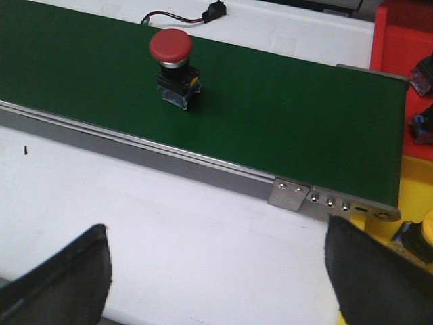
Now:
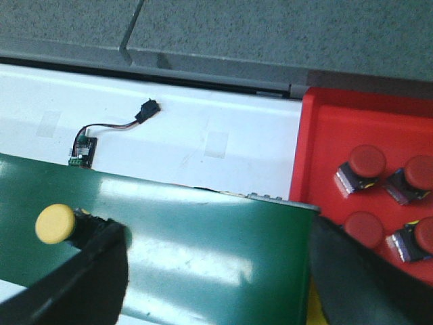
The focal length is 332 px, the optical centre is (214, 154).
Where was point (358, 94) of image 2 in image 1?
[430, 9]
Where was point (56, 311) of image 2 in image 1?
on the gripper
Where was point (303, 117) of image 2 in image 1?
[377, 26]
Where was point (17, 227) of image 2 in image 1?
[86, 72]
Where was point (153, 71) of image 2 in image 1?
out of view
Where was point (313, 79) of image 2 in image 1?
out of view
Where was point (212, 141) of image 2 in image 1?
[280, 44]
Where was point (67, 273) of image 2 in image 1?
on the gripper
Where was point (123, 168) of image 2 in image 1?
hidden
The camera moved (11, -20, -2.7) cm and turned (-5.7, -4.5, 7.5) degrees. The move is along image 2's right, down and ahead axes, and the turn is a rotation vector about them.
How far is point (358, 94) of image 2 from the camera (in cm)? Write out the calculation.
Same point in image 1: (430, 9)
Lens distortion: small
With the camera's turn undone = (430, 9) rotated by (5.7, 4.5, -7.5) degrees = (457, -75)
Shift in y = -75 - 94 = -169 px
Pixels from centre = -75 - 154 = -229 px
Depth = (focal length × move down - pixels from centre × move ahead) / shift = (332 × (-20) - (-229) × (-2.7)) / (-169) = (-6640 - 618.3) / (-169) = -7258.3 / (-169) = 42.9 cm
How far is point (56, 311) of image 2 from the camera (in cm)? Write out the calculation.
Same point in image 1: it moves with the camera, so can't triangulate
Depth ≈ 6.7 cm
